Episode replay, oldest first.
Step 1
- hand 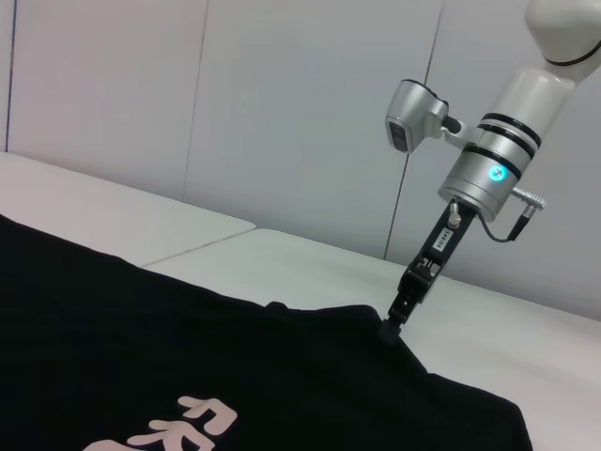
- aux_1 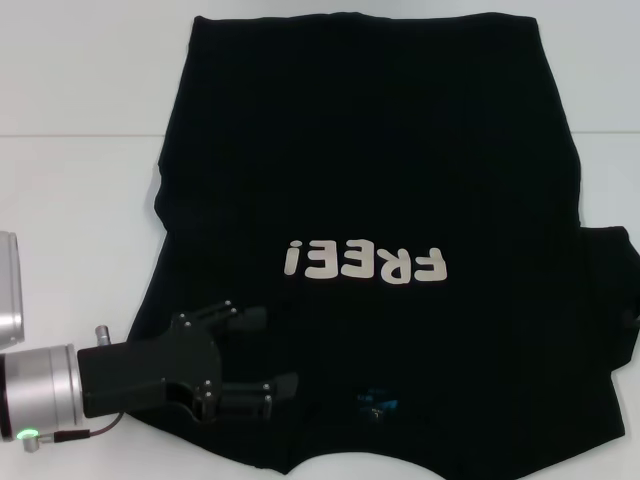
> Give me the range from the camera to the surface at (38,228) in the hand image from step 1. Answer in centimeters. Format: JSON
{"answer_cm": 69.0}
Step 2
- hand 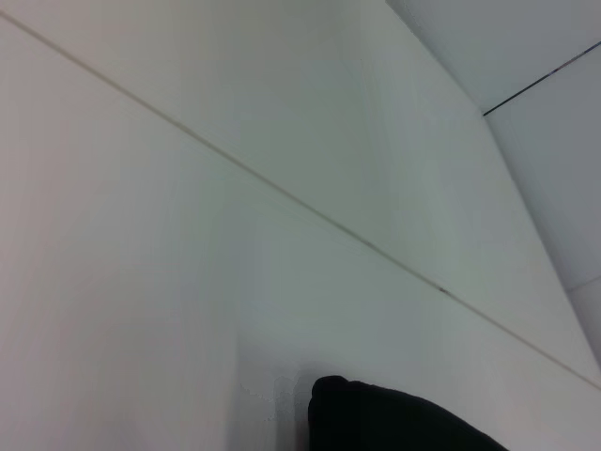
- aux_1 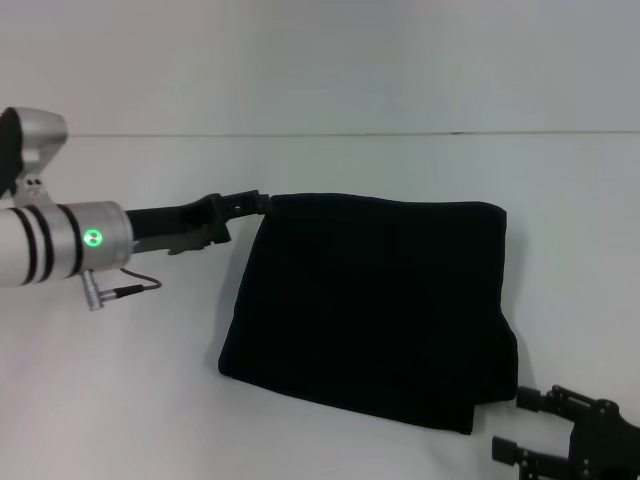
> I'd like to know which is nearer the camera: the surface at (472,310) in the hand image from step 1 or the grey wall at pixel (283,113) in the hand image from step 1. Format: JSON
{"answer": "surface at (472,310) in the hand image from step 1"}
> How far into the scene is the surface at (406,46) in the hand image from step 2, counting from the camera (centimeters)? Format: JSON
{"answer_cm": 83.3}
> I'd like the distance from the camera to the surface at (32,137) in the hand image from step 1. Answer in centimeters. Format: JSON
{"answer_cm": 102.8}
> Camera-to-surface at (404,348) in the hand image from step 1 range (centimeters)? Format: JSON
{"answer_cm": 50.9}
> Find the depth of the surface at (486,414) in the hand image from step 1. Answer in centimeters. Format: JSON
{"answer_cm": 42.5}
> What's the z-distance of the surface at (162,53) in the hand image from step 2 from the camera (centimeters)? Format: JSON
{"answer_cm": 32.5}
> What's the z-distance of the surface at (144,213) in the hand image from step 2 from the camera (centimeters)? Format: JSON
{"answer_cm": 25.0}
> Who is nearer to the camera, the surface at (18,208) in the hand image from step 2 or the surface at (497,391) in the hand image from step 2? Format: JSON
{"answer": "surface at (18,208) in the hand image from step 2"}
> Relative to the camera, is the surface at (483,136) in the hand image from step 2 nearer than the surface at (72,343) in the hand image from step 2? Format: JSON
{"answer": false}
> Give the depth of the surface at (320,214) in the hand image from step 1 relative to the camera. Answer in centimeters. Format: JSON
{"answer_cm": 87.9}
